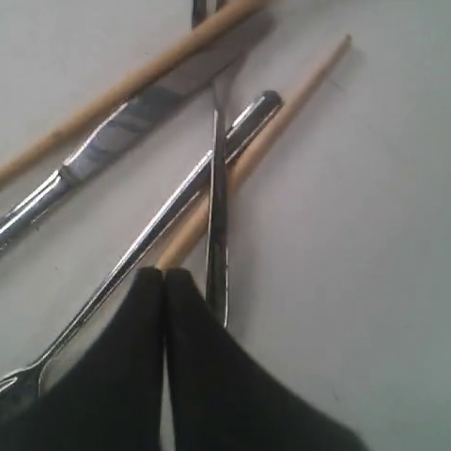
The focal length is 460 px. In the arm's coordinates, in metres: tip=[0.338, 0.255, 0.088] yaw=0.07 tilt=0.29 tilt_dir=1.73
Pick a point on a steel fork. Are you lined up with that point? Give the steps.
Steel fork: at (216, 188)
Spot straight below the gripper: (159, 268)
Error right in the picture: about 0.024 m
Error up in the picture: about 0.035 m
Picture right, in the arm's axes = (cos(yaw), sin(yaw)) = (cos(0.07), sin(0.07)) = (0.998, 0.070)
Picture up, in the arm's axes = (-sin(yaw), cos(yaw)) = (-0.070, 0.998)
Move = error right * picture right + error up * picture up = 0.024 * (0.998, 0.070) + 0.035 * (-0.070, 0.998) = (0.022, 0.037) m
New position = tip + move = (0.338, 0.255) + (0.022, 0.037) = (0.360, 0.292) m
Length of the move = sqrt(0.022^2 + 0.037^2) = 0.043 m
Lined up (within 0.02 m)? 0.043 >= 0.02, so no
